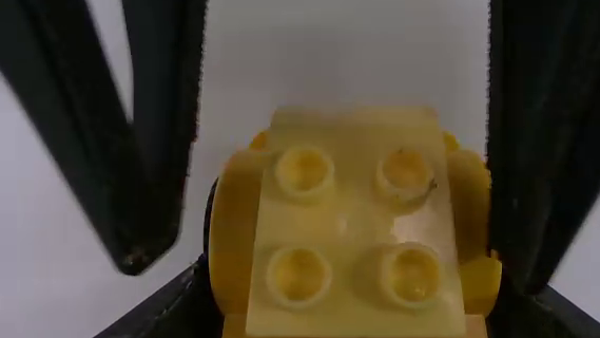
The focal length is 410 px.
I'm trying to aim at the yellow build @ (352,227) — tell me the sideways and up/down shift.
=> 0.1 cm right, then 2.7 cm up
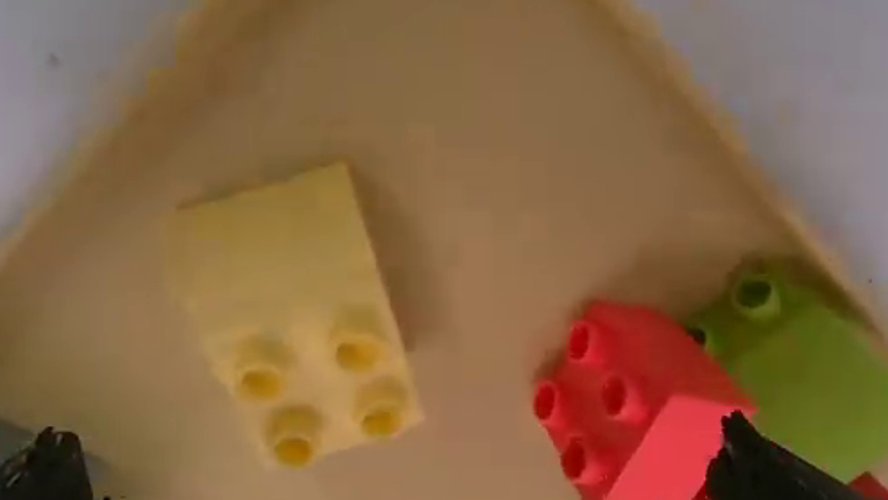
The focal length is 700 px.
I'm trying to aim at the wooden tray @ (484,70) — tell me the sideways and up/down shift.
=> 1.6 cm right, then 4.2 cm up
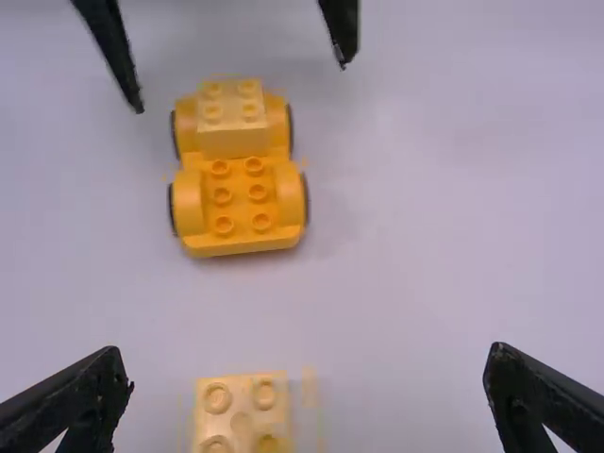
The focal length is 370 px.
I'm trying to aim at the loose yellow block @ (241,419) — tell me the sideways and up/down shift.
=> 2.1 cm left, then 3.6 cm down
